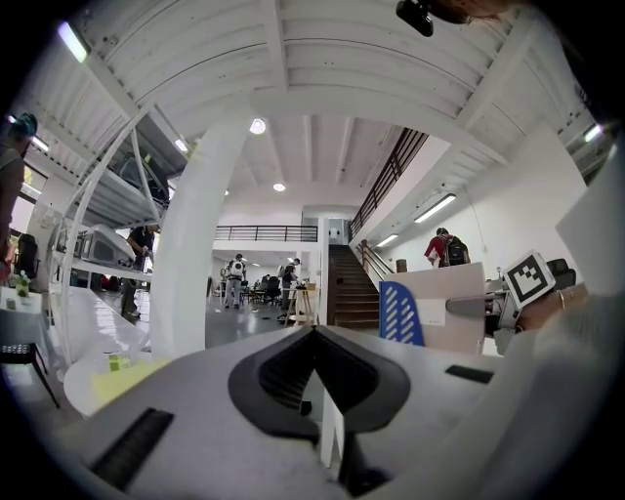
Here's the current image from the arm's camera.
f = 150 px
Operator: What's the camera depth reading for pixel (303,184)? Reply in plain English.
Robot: Its depth is about 7.64 m.
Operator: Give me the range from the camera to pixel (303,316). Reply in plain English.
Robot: Roughly 2.42 m from the viewpoint.
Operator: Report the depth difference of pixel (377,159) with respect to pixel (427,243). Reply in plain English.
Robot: About 2.12 m further away.
